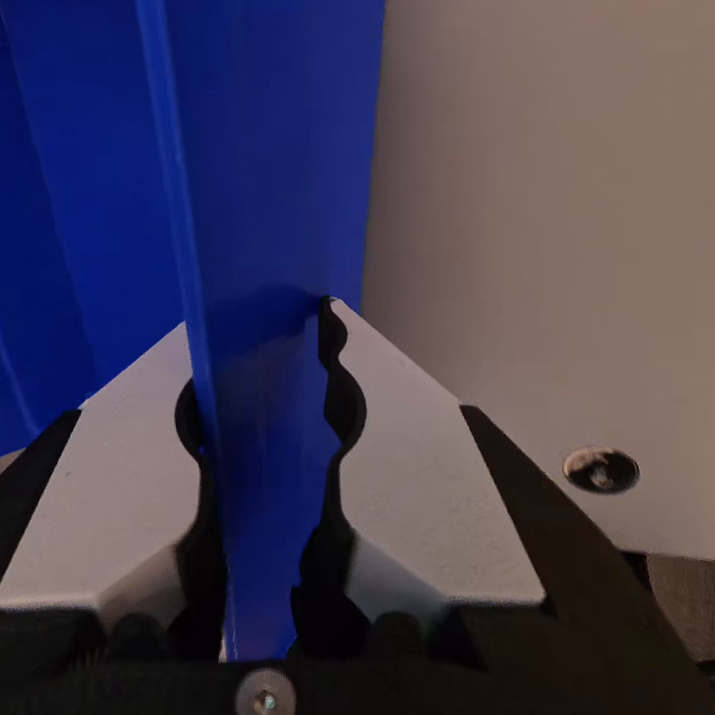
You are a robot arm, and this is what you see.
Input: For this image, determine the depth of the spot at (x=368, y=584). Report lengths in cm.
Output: roughly 7.2 cm
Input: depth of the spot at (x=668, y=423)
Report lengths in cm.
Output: roughly 27.8 cm
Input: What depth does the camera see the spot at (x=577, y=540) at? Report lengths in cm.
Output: roughly 7.7 cm
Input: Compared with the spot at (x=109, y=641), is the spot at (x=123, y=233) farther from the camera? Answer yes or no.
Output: yes
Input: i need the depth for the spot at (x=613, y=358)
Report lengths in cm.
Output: roughly 26.5 cm
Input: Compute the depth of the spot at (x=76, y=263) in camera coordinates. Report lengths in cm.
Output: roughly 23.5 cm
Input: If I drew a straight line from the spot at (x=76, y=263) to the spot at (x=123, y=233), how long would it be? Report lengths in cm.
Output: roughly 4.5 cm
